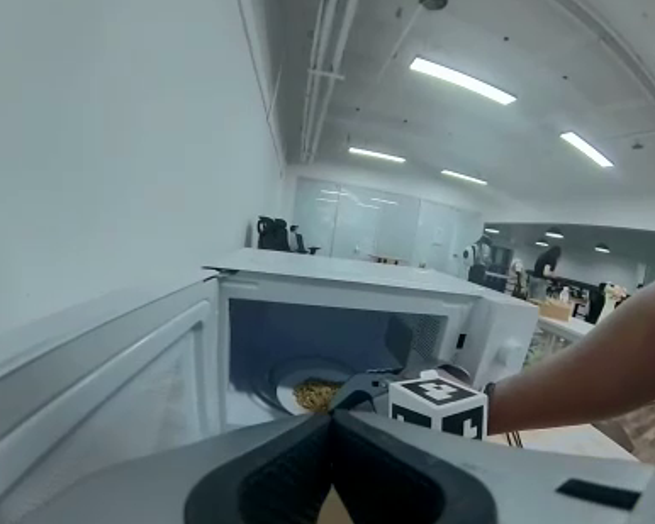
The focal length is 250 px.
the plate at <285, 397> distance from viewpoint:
34.9cm
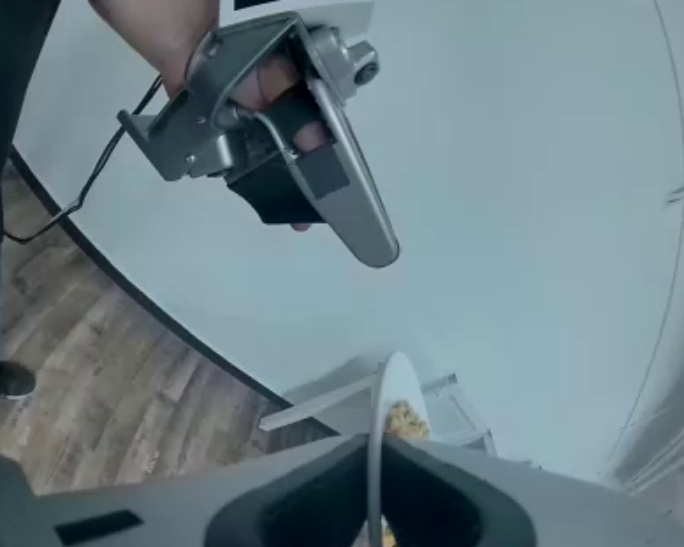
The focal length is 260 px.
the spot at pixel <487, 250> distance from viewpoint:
77.3cm
